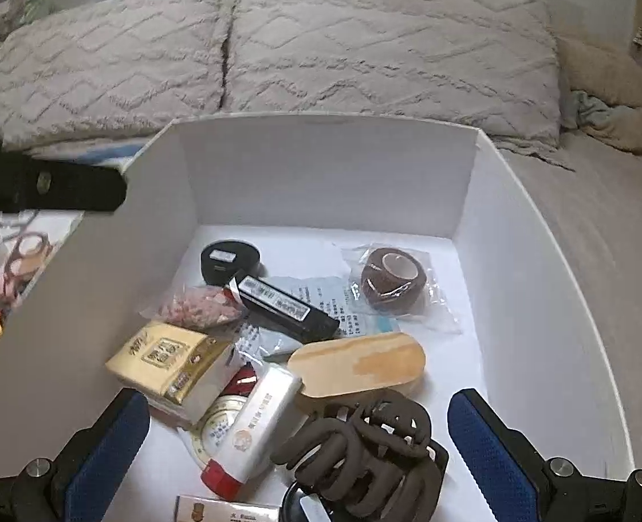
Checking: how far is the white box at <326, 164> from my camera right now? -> 293 millimeters.
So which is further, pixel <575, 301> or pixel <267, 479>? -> Pixel <267, 479>.
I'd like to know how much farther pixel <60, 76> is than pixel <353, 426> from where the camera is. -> 382 millimeters.
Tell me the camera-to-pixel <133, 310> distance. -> 227 millimeters.
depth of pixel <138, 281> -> 235 millimeters.
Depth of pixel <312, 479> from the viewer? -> 142 millimeters.
